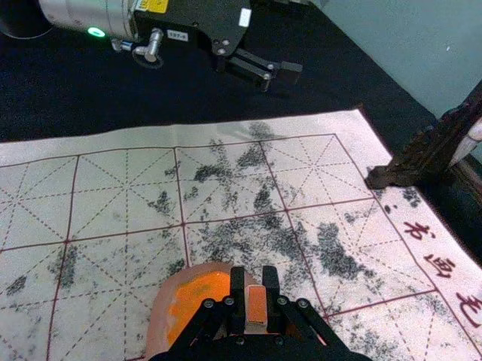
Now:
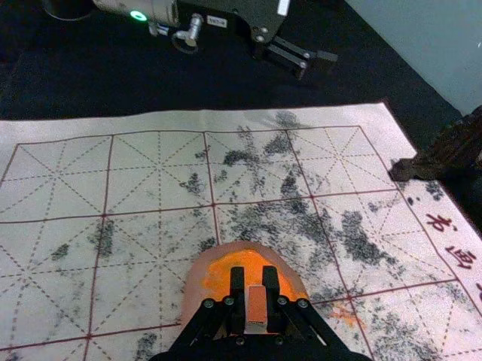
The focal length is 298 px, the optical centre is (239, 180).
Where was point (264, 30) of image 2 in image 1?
[226, 43]
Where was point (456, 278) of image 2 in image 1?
[435, 289]
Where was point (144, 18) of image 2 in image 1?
[103, 34]
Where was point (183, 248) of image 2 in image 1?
[150, 273]
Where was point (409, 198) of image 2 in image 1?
[386, 207]
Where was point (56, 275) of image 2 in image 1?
[11, 311]
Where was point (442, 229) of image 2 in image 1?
[420, 237]
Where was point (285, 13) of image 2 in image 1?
[246, 25]
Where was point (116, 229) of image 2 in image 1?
[79, 256]
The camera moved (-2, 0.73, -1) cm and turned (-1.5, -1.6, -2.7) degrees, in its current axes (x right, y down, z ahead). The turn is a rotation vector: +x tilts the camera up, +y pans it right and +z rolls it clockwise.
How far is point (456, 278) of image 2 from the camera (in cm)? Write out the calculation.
In image 1: (435, 289)
Lens distortion: small
Without the rotation = (435, 289) rotated by (1.5, 1.6, 2.7) degrees = (440, 292)
Parallax in x = 440 - 456 = -16 px
Pixels from centre = 440 - 239 = 201 px
Depth = (focal length * move right - pixels from centre * move ahead) / parallax = (298 * (-2) - 201 * (-1)) / (-16) = (-596 - (-201)) / (-16) = -395 / (-16) = 24.7 cm
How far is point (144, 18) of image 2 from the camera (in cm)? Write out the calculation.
In image 1: (103, 34)
Lens distortion: small
Without the rotation = (103, 34) rotated by (1.5, 1.6, 2.7) degrees = (118, 20)
Parallax in x = 118 - 144 = -26 px
Pixels from centre = 118 - 239 = -121 px
Depth = (focal length * move right - pixels from centre * move ahead) / parallax = (298 * (-2) - (-121) * (-1)) / (-26) = (-596 - 121) / (-26) = -717 / (-26) = 27.6 cm
